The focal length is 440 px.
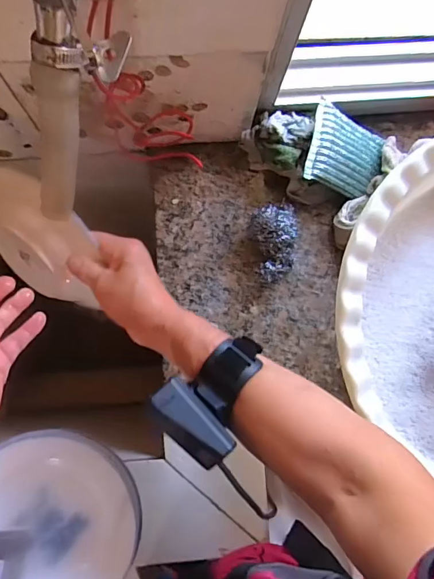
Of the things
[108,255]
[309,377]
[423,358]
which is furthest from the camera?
[309,377]

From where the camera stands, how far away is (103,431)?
1.01 meters

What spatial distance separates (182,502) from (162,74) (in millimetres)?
421

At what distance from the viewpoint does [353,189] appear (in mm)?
489

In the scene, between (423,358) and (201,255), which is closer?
(423,358)

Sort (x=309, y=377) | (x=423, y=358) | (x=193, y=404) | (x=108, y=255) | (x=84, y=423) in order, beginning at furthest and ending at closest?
(x=84, y=423) → (x=309, y=377) → (x=423, y=358) → (x=108, y=255) → (x=193, y=404)

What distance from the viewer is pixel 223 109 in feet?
1.49

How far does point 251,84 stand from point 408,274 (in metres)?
0.24

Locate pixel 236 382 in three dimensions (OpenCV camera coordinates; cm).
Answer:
(1.5, 7.0, 32.8)

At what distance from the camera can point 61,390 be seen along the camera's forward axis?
0.98m

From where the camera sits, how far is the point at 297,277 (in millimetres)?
502

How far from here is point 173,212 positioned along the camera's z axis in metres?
0.50

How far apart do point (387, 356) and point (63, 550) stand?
0.37 m

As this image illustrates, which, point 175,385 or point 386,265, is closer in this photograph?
point 175,385

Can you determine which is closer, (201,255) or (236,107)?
(236,107)

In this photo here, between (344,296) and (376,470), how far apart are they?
142mm

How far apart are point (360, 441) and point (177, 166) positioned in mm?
357

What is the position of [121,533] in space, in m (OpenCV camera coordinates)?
(-0.091, 0.232, 0.415)

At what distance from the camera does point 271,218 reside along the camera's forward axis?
0.47m

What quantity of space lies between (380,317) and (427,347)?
0.06 m

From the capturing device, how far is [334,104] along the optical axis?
478mm

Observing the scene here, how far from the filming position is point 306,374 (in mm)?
486

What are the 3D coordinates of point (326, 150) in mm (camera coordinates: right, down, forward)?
(115, -147, 460)
